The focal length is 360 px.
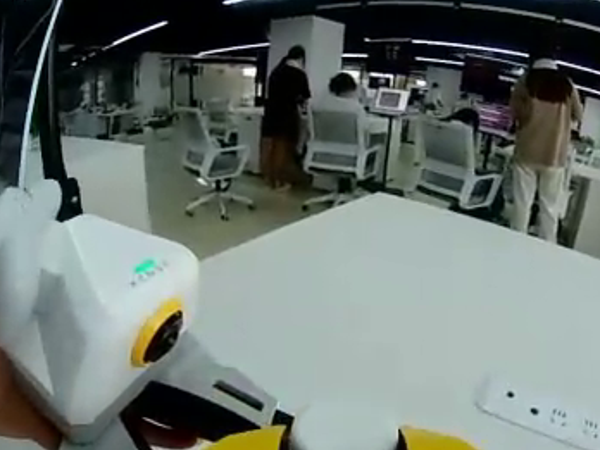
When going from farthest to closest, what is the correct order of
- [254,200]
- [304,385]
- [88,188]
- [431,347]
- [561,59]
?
[561,59], [254,200], [88,188], [431,347], [304,385]

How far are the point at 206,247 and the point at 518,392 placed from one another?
7.332 feet

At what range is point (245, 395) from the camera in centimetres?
16.3

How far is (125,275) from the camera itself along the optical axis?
0.10 metres

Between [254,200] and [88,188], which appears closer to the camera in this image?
[88,188]

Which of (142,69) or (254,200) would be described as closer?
(254,200)

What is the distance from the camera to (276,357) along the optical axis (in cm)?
36.5

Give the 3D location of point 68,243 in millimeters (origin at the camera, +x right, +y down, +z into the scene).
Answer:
(-69, 4, 93)

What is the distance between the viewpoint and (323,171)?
2834 mm

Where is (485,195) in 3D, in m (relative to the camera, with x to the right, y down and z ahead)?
(1.310, -0.237, 2.359)

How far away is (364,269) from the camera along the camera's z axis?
0.56m

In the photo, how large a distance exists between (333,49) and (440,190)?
3649 millimetres

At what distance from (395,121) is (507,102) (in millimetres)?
1175

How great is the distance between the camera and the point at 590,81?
3.99 meters

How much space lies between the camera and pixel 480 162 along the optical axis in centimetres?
237.3

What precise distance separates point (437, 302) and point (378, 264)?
0.13 m

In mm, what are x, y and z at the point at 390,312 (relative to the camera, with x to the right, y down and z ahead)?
(116, 112, 447)

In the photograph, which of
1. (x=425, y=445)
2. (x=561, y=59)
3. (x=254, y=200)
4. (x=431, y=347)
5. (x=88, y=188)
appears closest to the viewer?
(x=425, y=445)

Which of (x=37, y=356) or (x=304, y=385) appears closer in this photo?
(x=37, y=356)

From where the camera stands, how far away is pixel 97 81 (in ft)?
15.11

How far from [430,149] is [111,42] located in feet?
16.01

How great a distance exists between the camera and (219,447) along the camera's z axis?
83 millimetres

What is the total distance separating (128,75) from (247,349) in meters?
5.68
